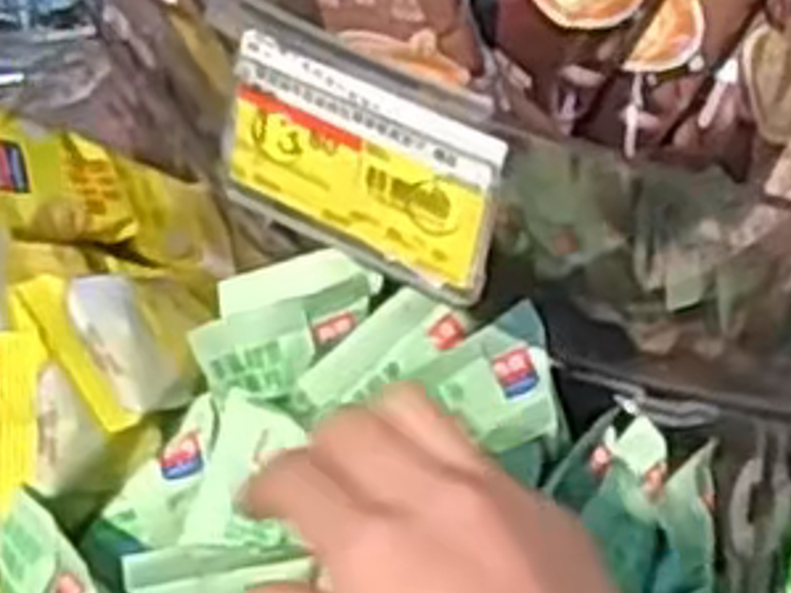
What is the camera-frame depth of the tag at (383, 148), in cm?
42.9
